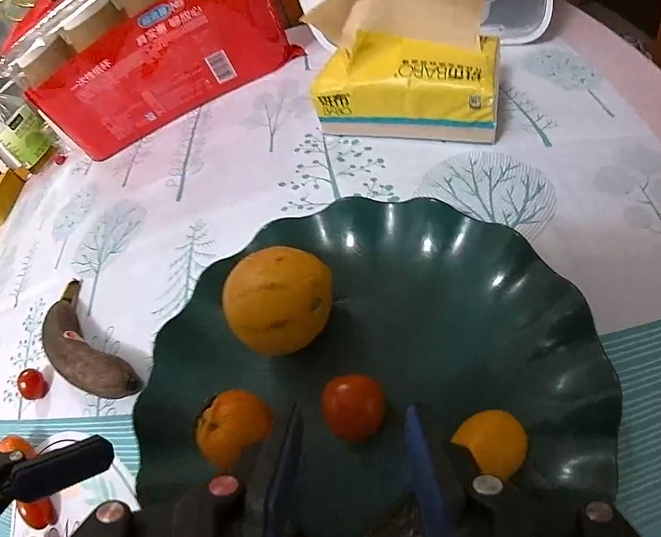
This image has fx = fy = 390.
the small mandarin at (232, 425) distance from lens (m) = 0.152
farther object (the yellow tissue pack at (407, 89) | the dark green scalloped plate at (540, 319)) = yellow tissue pack
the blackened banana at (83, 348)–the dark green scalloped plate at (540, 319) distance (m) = 0.273
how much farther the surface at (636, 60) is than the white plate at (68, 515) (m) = 0.089
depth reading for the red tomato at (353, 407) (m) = 0.147
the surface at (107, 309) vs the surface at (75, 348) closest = surface at (75, 348)
